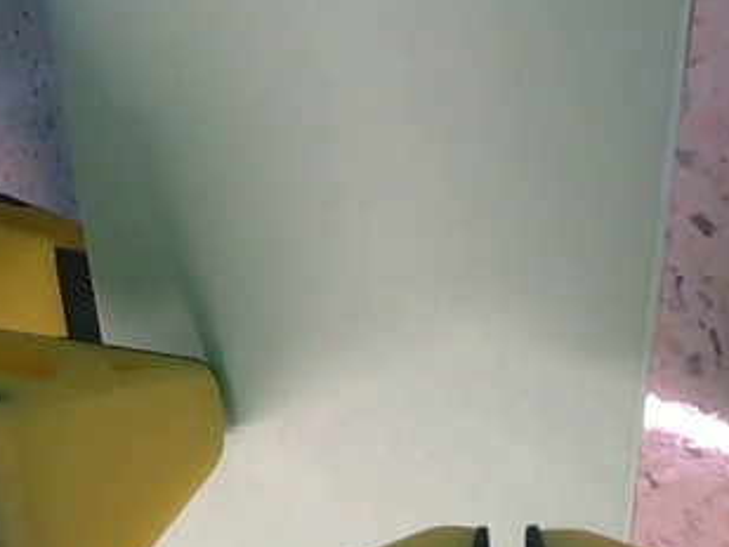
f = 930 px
**Question:** In three-dimensional space, how far apart are the surface at column 27, row 326 and the surface at column 392, row 170 in inches?
**Answer:** 3.3 inches

**Question:** Distance of the surface at column 293, row 352 from the lens in inches?
**Answer:** 5.5 inches

**Question:** From this vantage point, how far off is the surface at column 27, row 326 in inches?
**Answer:** 6.7 inches

**Question:** Which of the two, the surface at column 338, row 519 or the surface at column 409, row 121, is further from the camera?
**Answer:** the surface at column 338, row 519

**Question:** From where the camera stands, is the surface at column 175, row 368 or the surface at column 588, row 100 closer?
**Answer:** the surface at column 588, row 100

